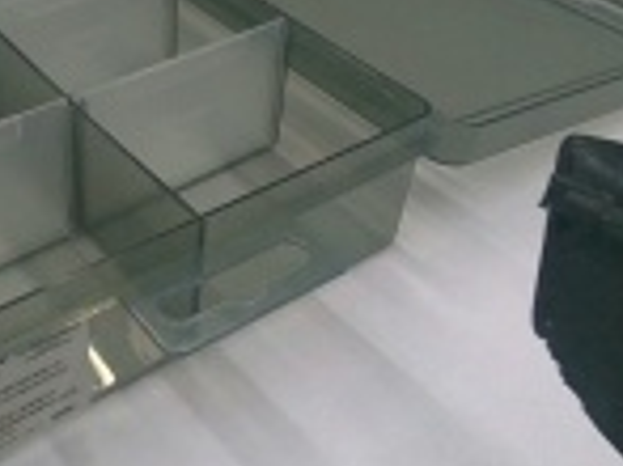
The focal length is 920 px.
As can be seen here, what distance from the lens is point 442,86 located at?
0.29 m

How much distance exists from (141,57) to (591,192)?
19.7 cm

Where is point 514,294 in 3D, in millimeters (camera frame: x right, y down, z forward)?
(45, 13, 232)

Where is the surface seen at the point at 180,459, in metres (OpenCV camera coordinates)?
(-0.026, 0.044, 0.186)

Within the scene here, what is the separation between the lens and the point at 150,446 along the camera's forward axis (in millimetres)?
186

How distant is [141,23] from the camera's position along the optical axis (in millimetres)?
262

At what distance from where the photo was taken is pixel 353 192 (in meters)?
0.21

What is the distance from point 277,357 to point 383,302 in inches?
1.21

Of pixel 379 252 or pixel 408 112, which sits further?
pixel 379 252

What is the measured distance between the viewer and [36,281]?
0.21 m

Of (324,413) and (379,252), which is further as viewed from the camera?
(379,252)

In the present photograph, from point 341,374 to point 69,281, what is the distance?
7.1 cm

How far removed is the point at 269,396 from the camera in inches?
7.88

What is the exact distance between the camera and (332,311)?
8.65 inches

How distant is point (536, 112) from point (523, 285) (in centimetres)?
5.6

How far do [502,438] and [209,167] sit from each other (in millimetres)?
96

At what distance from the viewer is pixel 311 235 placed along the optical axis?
20.5cm

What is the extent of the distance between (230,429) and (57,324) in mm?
49

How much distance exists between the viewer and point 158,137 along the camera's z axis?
22.6 cm

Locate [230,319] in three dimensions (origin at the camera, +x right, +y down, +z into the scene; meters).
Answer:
(-0.016, 0.017, 0.186)
